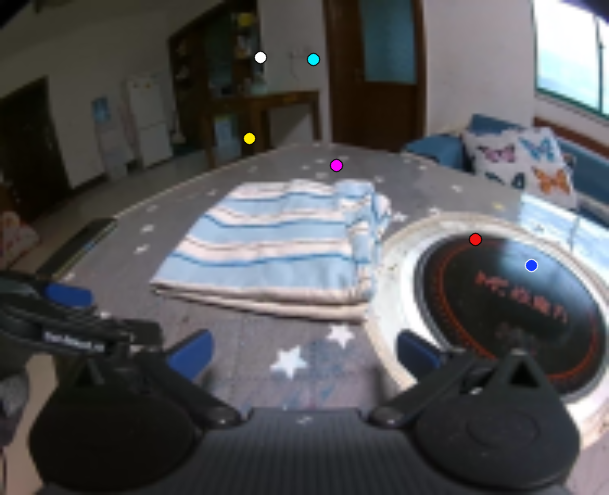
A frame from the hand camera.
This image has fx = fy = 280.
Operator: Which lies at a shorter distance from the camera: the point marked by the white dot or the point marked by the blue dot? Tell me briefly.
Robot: Going with the point marked by the blue dot.
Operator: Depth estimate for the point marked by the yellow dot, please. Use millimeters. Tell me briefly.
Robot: I'd say 3070 mm.
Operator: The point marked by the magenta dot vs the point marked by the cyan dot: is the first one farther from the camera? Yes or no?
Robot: no
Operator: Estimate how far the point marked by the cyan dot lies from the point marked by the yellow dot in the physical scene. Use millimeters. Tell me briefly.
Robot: Around 1329 mm, point to point.
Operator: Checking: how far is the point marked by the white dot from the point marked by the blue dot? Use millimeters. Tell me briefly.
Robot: Straight line: 3038 mm.
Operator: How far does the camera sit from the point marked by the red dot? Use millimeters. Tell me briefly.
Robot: Depth: 292 mm.
